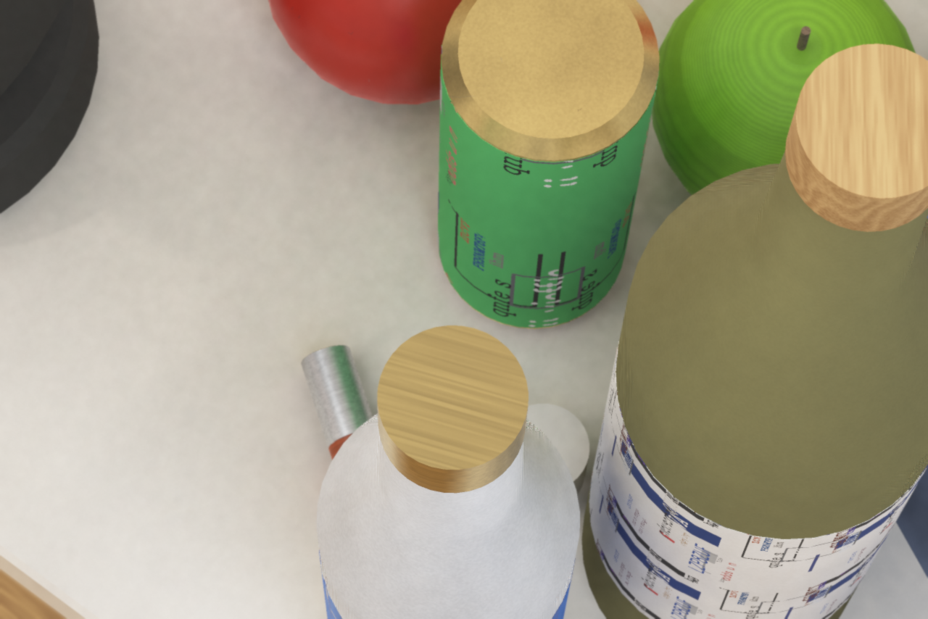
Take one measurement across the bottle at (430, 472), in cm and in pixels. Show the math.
True span ≈ 5.5 cm
Opposite edges: (327, 472), (569, 472)
Span in pixels = 569 − 327 = 242 px
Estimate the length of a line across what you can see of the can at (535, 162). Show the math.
True span ≈ 5.3 cm
Opposite edges: (438, 161), (641, 165)
Span in pixels = √((641 − 438)² + (165 − 161)²) = 203 px
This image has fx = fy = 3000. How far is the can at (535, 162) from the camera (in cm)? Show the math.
Depth = focal length × true span / span in pixels = 3000 × 5.3 / 203 = 78.3 cm
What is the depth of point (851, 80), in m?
0.541
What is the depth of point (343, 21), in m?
0.809
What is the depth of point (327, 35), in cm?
81.5
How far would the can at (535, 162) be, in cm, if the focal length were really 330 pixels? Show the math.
Depth = focal length × true span / span in pixels = 330 × 5.3 / 203 = 8.6 cm
